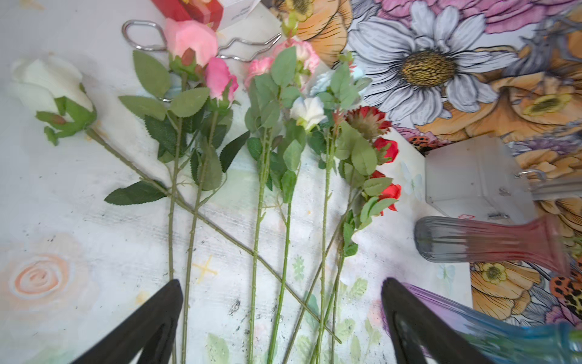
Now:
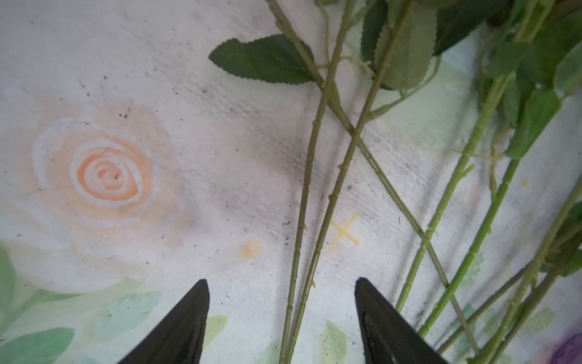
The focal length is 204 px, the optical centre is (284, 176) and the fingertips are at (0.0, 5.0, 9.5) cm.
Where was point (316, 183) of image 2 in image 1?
[181, 245]
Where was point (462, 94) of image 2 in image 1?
[254, 180]
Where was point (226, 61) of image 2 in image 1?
[114, 200]
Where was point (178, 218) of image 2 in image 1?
[88, 291]
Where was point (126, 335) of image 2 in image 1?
out of view
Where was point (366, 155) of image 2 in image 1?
[206, 222]
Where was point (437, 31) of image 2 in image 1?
[221, 163]
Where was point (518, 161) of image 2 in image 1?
[290, 203]
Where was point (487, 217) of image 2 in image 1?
[287, 235]
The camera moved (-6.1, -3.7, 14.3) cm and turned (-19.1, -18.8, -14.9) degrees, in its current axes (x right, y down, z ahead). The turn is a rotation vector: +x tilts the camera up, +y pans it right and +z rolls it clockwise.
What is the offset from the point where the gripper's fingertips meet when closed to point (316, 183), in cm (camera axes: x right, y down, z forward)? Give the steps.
Match in image 1: (181, 245)
Lens distortion: small
With the camera's turn undone = (181, 245) rotated by (19.1, 18.8, 14.9) degrees = (253, 155)
Parallax in x = 253 - 316 = -63 px
Pixels from centre = 253 - 284 = -31 px
Depth = (focal length * move right - pixels from centre * move ahead) / parallax = (204 * (-6.1) - (-31) * 14.3) / (-63) = (-1244.4 - (-443.3)) / (-63) = -801.1 / (-63) = 12.7 cm
Right of the camera = (x - centre x) * depth / focal length = (316 - 284) * 12.7 / 204 = 2.0 cm
Down from the camera = (y - centre y) * depth / focal length = (183 - 176) * 12.7 / 204 = 0.4 cm
Offset = (right, down, depth) - fingertips = (2.0, 0.4, 12.7) - (0.0, 5.0, 9.5) = (2.0, -4.6, 3.2) cm
Between the fingers? no
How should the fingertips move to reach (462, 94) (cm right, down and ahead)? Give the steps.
Match in image 1: (254, 180)
Lens distortion: small
With the camera's turn undone = (254, 180) rotated by (19.1, 18.8, 14.9) degrees = (331, 110)
Parallax in x = 331 - 462 = -131 px
Pixels from centre = 331 - 284 = 47 px
Depth = (focal length * move right - pixels from centre * move ahead) / parallax = (204 * (-6.1) - 47 * 14.3) / (-131) = (-1244.4 - 672.1) / (-131) = -1916.5 / (-131) = 14.6 cm
Right of the camera: about 12.7 cm
Down from the camera: about -5.5 cm
Offset = (right, down, depth) - fingertips = (12.7, -5.5, 14.6) - (0.0, 5.0, 9.5) = (12.7, -10.5, 5.1) cm
Between the fingers? no
